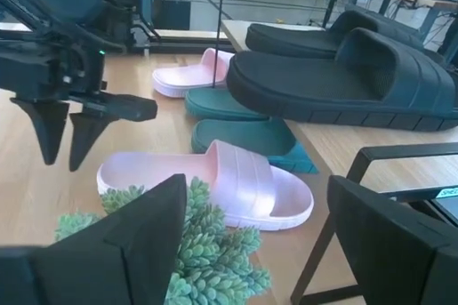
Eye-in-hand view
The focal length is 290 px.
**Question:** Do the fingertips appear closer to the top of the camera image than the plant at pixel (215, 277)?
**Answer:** yes

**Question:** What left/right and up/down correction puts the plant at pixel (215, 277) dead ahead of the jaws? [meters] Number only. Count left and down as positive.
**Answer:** [0.019, 0.064]

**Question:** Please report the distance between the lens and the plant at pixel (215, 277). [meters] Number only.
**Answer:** 0.152

